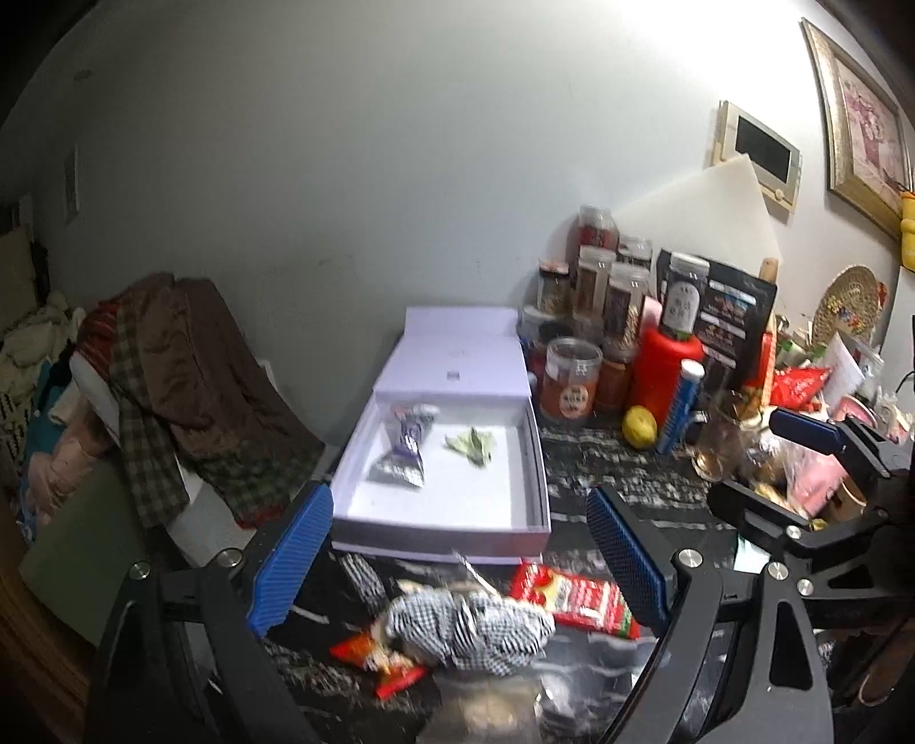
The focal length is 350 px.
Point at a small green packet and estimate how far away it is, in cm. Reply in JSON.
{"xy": [472, 445], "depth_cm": 46.5}
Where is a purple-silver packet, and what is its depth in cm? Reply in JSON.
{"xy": [404, 450], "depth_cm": 41.5}
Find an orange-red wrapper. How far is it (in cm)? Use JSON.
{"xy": [378, 659], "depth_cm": 21.1}
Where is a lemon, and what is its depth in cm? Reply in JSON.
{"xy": [639, 427], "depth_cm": 44.5}
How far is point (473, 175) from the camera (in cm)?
56.4
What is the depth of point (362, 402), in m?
0.892
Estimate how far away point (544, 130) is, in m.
0.491
